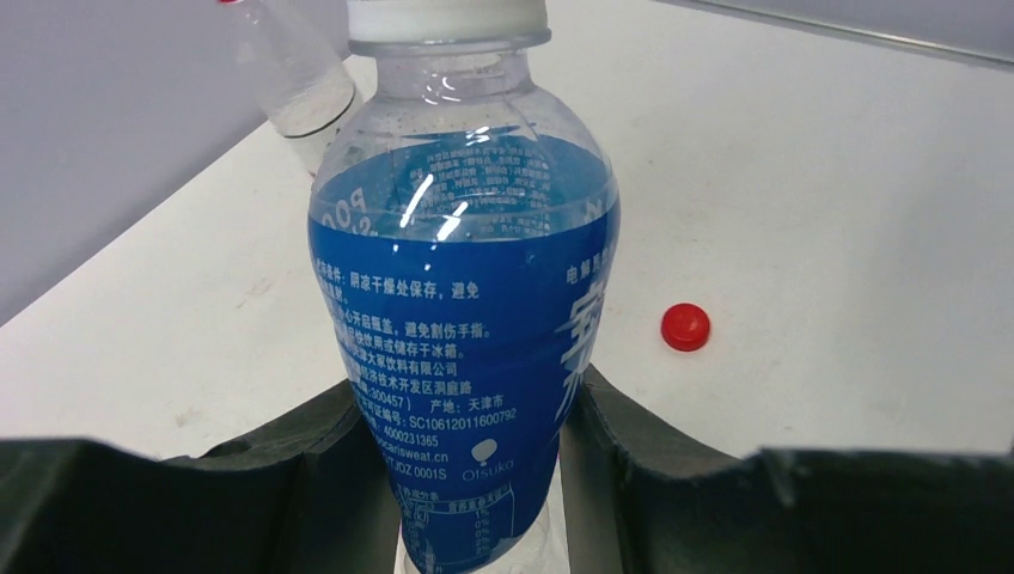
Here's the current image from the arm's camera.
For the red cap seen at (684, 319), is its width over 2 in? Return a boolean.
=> false
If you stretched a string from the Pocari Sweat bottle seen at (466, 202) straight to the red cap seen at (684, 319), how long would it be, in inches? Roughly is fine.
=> roughly 12 in
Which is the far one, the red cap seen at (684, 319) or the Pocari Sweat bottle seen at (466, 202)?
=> the red cap
